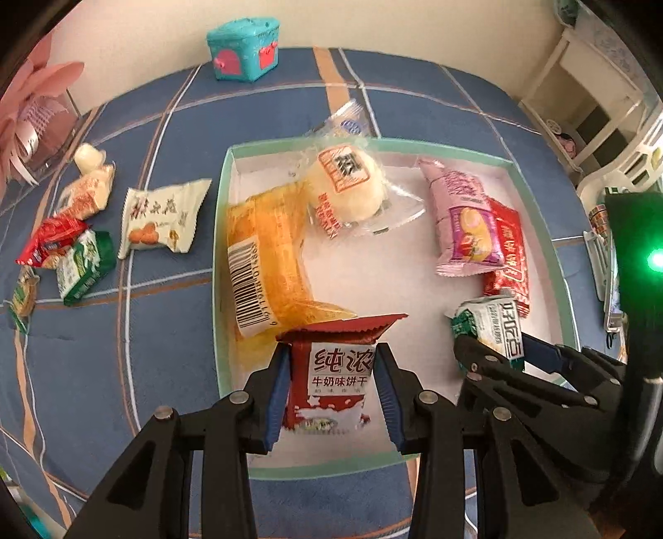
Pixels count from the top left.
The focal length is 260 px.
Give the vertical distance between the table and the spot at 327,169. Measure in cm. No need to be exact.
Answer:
4 cm
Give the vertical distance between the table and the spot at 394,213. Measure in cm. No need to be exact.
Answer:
3 cm
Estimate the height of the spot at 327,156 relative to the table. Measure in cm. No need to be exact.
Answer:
5 cm
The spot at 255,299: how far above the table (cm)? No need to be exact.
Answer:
4 cm
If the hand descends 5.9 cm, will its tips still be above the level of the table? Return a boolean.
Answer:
false
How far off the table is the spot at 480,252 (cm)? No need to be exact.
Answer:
3 cm
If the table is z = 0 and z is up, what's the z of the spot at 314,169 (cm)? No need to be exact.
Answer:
4 cm
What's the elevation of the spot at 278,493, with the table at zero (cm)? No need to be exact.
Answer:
0 cm
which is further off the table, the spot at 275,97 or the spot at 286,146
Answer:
the spot at 286,146
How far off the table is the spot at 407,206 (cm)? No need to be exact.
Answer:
3 cm
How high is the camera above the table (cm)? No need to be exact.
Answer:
17 cm
